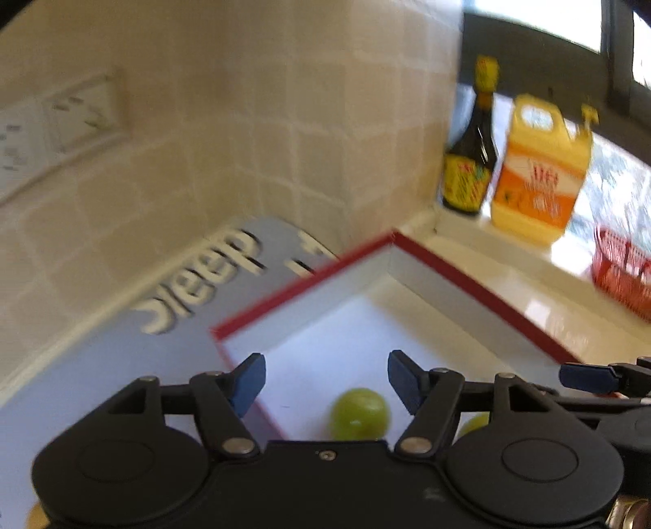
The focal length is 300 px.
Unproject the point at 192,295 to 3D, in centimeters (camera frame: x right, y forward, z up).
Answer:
(-15.9, 33.7, -1.6)

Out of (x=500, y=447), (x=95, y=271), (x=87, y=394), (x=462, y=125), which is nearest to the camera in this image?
(x=500, y=447)

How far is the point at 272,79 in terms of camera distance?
26.9cm

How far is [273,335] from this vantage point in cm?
28.7

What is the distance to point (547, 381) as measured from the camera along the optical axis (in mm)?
221

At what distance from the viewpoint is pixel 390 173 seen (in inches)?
13.28

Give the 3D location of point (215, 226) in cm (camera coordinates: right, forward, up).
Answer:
(-15.8, 41.1, 7.9)

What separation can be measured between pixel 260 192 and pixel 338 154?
0.152 m

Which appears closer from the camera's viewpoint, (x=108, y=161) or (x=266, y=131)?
(x=108, y=161)

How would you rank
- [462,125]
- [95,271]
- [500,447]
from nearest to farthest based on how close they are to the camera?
[500,447], [95,271], [462,125]

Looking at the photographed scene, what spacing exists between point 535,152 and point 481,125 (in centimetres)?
9.5

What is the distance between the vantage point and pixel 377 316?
322mm

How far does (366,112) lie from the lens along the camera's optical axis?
0.838 ft

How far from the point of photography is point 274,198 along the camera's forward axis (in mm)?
377

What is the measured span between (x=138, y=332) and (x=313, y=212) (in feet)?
0.814

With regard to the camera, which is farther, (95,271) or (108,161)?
(95,271)

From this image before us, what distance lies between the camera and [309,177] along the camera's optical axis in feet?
1.046

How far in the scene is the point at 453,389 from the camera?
0.084 metres

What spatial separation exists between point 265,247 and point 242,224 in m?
0.057

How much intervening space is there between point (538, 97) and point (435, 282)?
0.346 meters

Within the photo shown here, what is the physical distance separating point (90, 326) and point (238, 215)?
0.878 feet

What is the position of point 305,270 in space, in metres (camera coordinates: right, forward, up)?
(-0.023, 0.345, 0.013)

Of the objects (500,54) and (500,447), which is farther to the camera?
(500,54)
